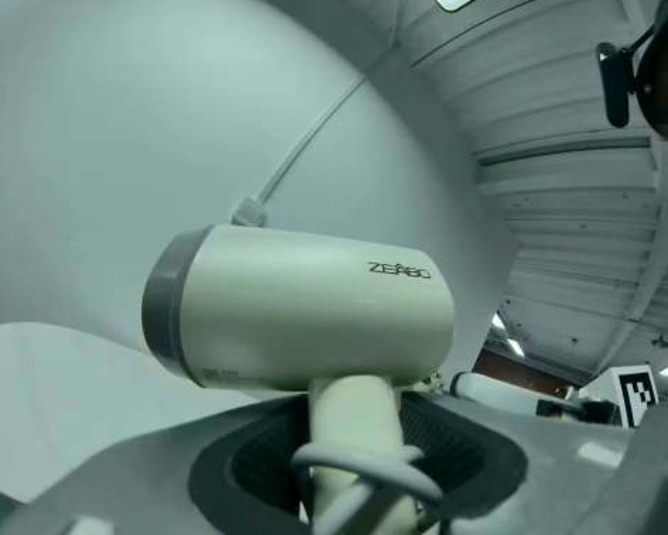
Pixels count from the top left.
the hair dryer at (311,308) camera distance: 8.6 centimetres.
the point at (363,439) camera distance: 6.7 centimetres.
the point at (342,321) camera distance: 8.6 centimetres.
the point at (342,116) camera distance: 76.8 centimetres.
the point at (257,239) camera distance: 9.8 centimetres.
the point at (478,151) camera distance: 113.6 centimetres.
